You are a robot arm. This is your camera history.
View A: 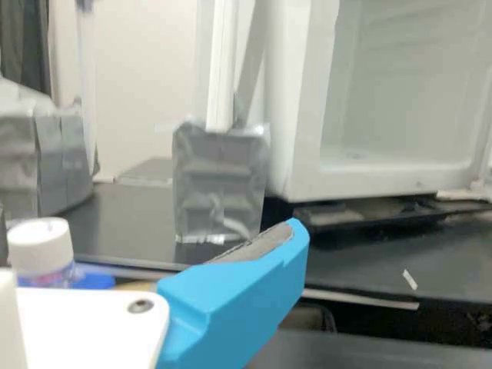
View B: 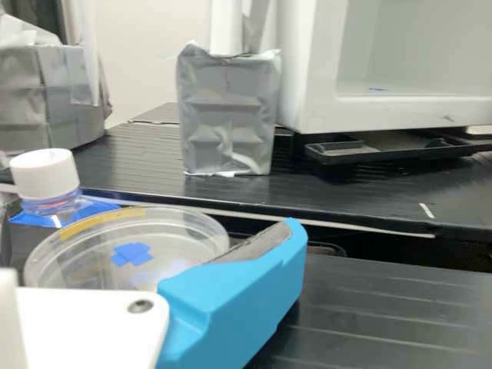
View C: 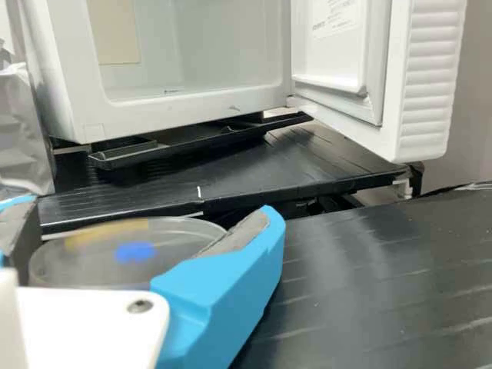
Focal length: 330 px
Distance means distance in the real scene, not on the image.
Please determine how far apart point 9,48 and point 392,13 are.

~0.406m

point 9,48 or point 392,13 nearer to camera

point 392,13

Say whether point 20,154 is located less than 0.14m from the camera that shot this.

no

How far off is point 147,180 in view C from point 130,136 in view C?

~0.072m

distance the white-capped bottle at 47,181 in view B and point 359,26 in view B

~0.604m

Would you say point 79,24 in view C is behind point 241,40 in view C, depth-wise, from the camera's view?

no

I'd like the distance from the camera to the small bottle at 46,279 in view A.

~0.236m

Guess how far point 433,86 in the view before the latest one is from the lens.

~0.528m

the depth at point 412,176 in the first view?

~0.433m

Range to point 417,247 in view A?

~0.359m

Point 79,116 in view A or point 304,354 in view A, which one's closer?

point 304,354 in view A

